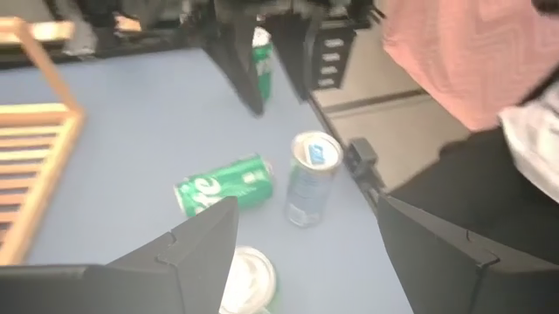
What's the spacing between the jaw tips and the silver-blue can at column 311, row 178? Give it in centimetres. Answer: 19.8
